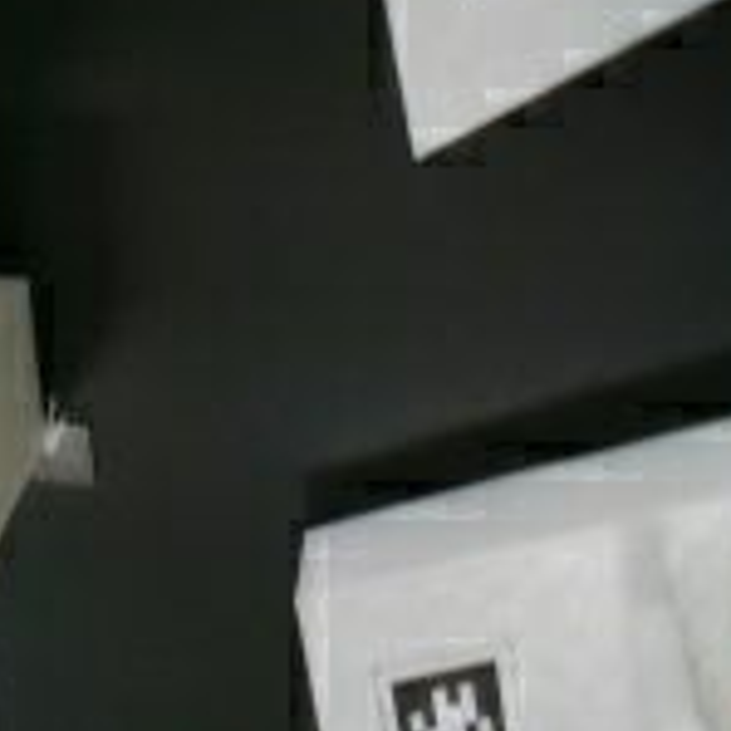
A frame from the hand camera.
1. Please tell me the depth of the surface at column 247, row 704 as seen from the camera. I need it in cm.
around 16.9 centimeters
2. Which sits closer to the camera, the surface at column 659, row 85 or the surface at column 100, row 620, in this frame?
the surface at column 659, row 85
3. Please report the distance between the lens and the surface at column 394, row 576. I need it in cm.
around 14.2 centimeters
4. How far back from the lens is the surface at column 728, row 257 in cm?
around 13.3 centimeters
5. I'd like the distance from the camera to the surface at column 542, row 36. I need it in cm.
around 11.3 centimeters
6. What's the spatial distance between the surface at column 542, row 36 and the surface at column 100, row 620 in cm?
around 11.4 centimeters
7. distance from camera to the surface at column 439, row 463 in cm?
around 14.9 centimeters
